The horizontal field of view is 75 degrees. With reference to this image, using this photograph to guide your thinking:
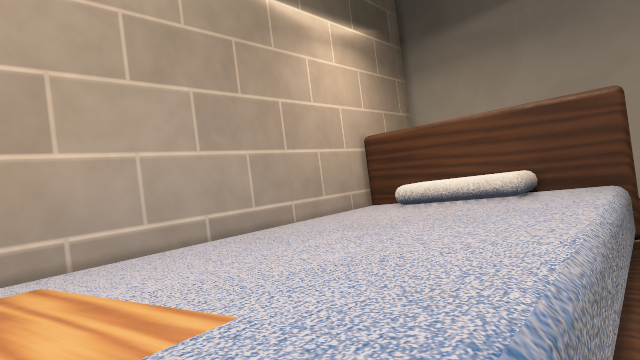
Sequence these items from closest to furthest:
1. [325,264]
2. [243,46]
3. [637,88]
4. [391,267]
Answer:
[391,267] < [325,264] < [243,46] < [637,88]

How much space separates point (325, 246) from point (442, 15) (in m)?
2.135

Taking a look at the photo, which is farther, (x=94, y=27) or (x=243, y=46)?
(x=243, y=46)

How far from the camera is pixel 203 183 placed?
1.439 m

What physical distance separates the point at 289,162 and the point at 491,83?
136.9cm

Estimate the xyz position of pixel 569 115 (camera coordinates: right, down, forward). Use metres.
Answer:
(0.984, -0.254, 1.652)

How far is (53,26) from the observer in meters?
1.122

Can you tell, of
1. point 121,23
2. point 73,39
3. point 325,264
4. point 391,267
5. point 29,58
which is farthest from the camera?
point 121,23

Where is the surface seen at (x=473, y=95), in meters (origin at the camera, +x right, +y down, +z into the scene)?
(0.910, -0.501, 2.482)

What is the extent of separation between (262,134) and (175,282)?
102.3cm

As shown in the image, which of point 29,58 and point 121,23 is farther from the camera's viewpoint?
point 121,23

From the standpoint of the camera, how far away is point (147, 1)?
1.349 m

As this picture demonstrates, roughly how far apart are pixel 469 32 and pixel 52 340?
255.0 cm

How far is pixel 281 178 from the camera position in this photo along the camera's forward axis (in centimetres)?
174.1

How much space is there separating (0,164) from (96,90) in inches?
12.50

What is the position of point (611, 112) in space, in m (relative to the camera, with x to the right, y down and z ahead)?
(1.091, -0.253, 1.567)

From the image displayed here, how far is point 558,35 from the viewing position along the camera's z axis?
2192 millimetres

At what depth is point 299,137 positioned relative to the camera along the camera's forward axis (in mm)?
1859

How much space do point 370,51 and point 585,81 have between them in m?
1.128

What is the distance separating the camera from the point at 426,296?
45.6 centimetres

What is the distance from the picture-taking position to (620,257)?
896 mm

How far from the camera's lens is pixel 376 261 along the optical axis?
684 mm

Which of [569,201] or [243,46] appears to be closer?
[569,201]
